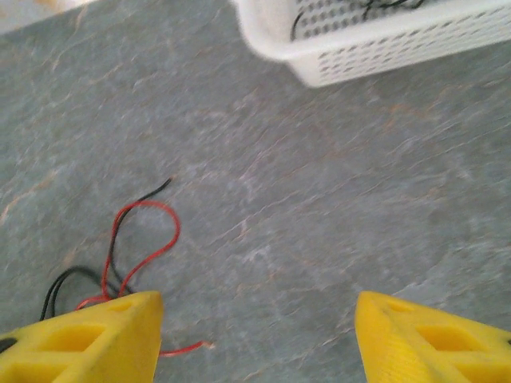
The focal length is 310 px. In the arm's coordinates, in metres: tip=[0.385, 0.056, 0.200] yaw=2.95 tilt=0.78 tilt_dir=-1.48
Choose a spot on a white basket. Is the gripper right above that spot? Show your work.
White basket: pixel (338, 47)
Going straight down, the gripper lands at: (317, 289)
Error right in the picture ≈ 0.031 m
Error up in the picture ≈ 0.149 m
Picture right, in the arm's axes = (cos(yaw), sin(yaw)) = (cos(2.95), sin(2.95)) = (-0.982, 0.190)
Picture up, in the arm's axes = (-sin(yaw), cos(yaw)) = (-0.190, -0.982)
Move = error right × picture right + error up × picture up = 0.031 × (-0.982, 0.190) + 0.149 × (-0.190, -0.982) = (-0.059, -0.140) m
Target = tip + move = (0.385, 0.056) + (-0.059, -0.140) = (0.326, -0.084) m
Distance to move = √((-0.059)² + (-0.140)²) = 0.152 m
Lined up (within 0.02 m)? 0.152 ≥ 0.02, so no
